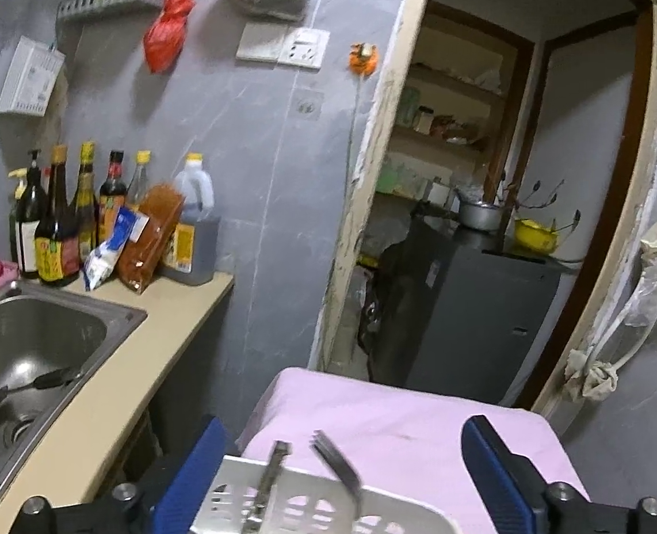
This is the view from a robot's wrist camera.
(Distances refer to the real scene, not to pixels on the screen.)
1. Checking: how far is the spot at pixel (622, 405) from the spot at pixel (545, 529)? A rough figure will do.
40 in
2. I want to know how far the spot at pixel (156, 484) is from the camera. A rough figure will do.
3 in
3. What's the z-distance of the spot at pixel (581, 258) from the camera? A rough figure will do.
42 in
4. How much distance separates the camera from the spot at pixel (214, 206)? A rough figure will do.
28 in
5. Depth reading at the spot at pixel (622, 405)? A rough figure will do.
26 in
